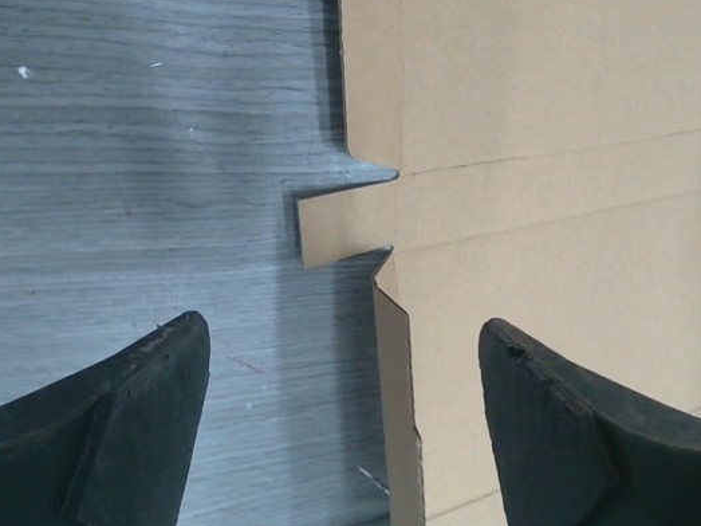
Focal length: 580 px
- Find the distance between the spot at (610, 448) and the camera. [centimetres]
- 7.3cm
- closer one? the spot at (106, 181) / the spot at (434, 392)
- the spot at (106, 181)
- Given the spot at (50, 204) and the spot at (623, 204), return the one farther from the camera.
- the spot at (623, 204)
